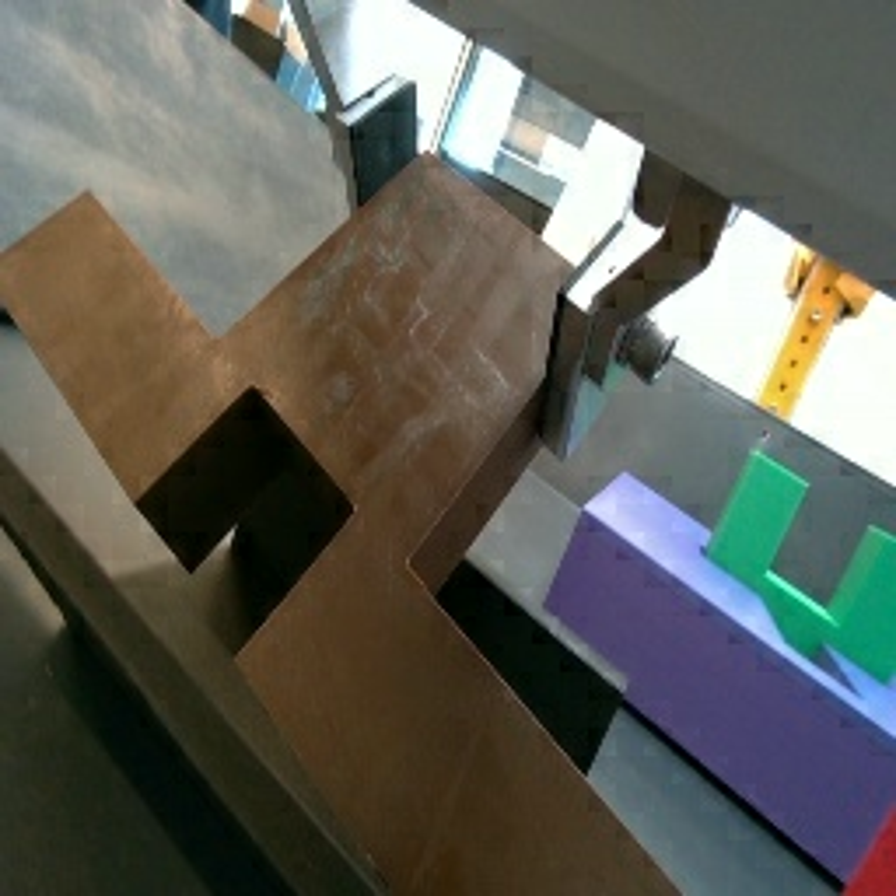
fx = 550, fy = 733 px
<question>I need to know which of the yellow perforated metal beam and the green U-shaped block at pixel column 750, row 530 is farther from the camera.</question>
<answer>the yellow perforated metal beam</answer>
